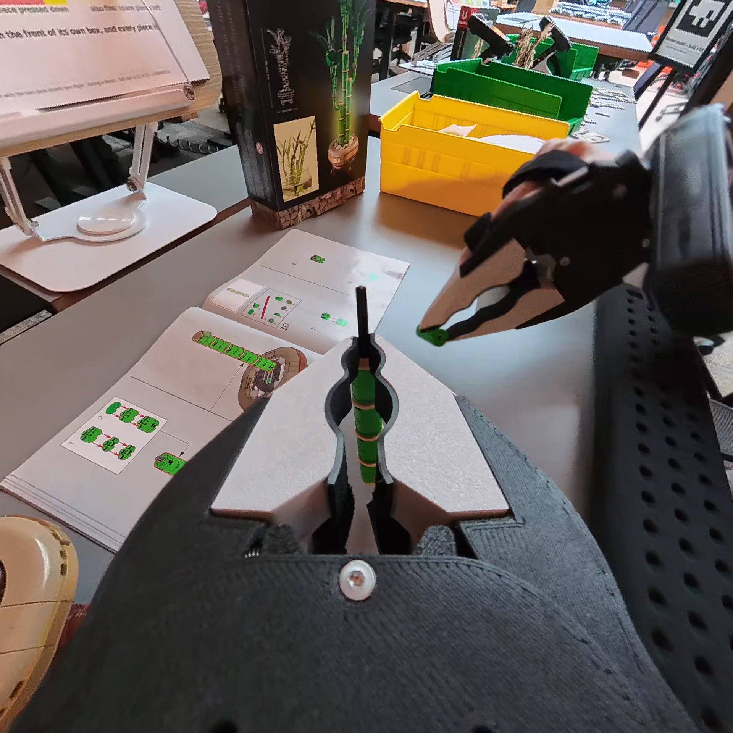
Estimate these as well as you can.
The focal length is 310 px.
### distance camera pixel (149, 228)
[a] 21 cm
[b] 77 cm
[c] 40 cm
[c]

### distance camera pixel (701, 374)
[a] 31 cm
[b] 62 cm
[a]

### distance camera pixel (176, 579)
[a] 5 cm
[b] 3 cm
[a]

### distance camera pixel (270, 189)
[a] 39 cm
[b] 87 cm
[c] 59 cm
[a]

